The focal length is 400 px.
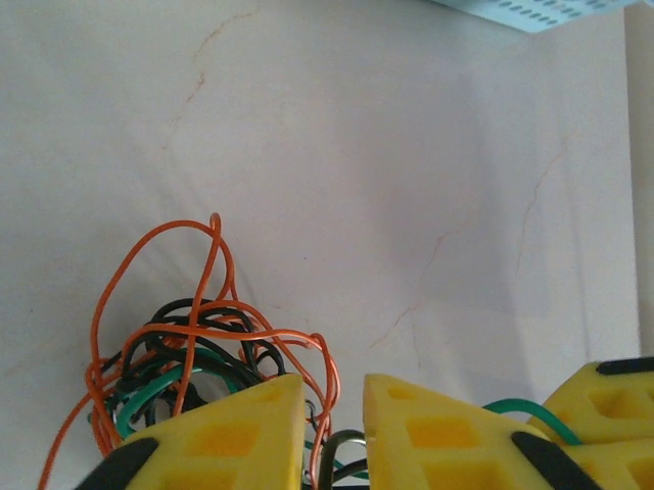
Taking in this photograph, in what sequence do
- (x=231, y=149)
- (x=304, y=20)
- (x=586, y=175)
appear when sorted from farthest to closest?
(x=586, y=175), (x=304, y=20), (x=231, y=149)

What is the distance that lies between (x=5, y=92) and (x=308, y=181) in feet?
0.364

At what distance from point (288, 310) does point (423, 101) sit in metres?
0.149

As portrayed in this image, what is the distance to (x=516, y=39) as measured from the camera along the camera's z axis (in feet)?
1.023

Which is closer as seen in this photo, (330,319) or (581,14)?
(330,319)

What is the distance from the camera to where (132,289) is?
0.138 metres

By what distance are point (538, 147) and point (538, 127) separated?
1.7cm

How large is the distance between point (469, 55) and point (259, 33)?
166 millimetres

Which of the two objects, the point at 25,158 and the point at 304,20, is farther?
the point at 304,20

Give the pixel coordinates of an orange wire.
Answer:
(325, 409)

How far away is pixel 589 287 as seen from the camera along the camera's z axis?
41.0cm

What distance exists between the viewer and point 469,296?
27.0cm

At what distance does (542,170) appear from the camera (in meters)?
0.340

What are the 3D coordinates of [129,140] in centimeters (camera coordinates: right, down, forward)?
(-6.8, -3.6, 13.8)

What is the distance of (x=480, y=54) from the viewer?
279 millimetres

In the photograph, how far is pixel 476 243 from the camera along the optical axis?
27.5cm

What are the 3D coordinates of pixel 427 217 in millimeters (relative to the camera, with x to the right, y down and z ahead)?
(60, -16, 241)

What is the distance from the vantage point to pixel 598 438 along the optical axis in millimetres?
95
